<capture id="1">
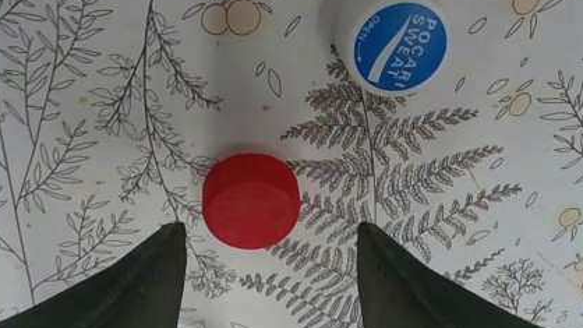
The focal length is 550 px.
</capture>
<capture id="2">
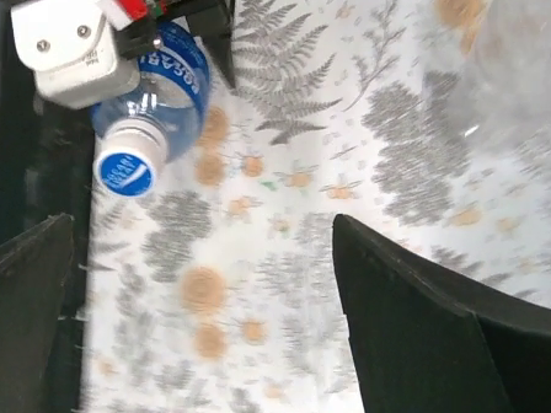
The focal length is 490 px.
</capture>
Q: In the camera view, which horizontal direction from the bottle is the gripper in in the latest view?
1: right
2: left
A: 1
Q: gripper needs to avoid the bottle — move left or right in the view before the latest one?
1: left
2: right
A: 1
